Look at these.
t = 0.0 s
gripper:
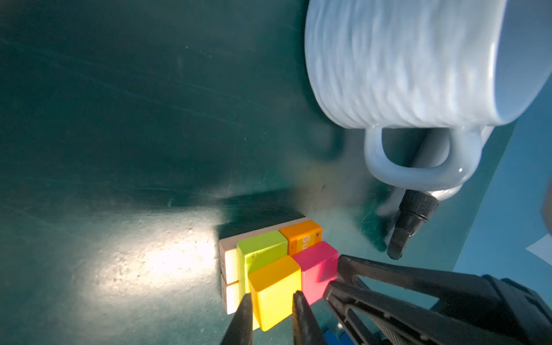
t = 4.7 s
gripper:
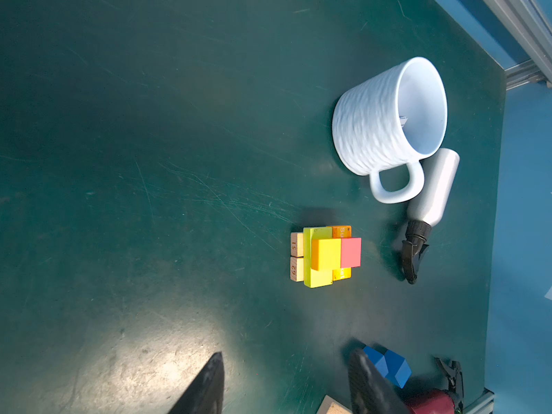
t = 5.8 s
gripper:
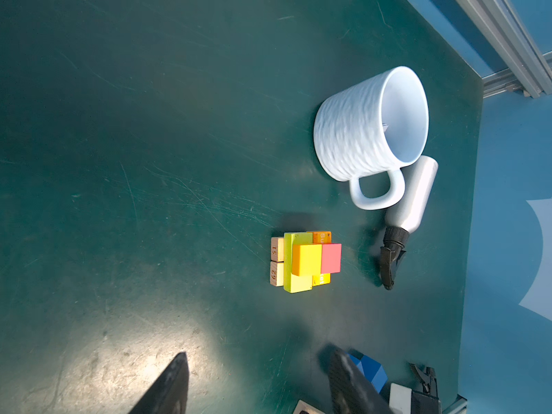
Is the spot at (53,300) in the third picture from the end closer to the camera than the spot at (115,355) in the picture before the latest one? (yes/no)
yes

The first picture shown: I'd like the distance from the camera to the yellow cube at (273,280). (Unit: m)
0.113

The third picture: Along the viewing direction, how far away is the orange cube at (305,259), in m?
0.238

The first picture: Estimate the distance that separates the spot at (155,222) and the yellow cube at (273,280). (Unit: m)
0.074

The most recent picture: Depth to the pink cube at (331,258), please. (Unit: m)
0.257

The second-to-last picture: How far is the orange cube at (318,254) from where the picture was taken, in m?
0.228

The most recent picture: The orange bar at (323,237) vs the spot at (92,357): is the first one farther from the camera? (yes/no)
yes

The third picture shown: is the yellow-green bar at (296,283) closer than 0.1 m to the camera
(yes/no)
no

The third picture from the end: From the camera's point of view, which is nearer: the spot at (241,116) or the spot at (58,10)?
spot at (58,10)

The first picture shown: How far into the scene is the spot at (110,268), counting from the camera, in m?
0.105

